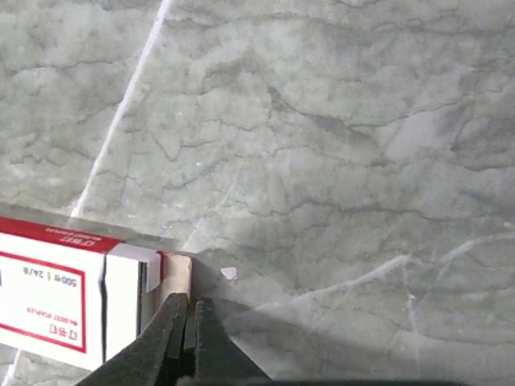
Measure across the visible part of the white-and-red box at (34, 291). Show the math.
Actual size ≈ 4.1 cm
Opposite edges: (21, 349), (49, 225)
Size in the image = sqrt((49 - 21)^2 + (349 - 225)^2) = 127 px
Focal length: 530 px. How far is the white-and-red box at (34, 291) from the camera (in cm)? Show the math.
Depth = focal length * actual size / size in the image = 530 * 4.1 / 127 = 17.1 cm
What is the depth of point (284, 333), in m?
0.146
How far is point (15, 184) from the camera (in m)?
0.165
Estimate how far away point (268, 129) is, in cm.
13.2
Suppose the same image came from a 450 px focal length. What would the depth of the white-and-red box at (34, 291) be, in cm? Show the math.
Depth = focal length * actual size / size in the image = 450 * 4.1 / 127 = 14.5 cm
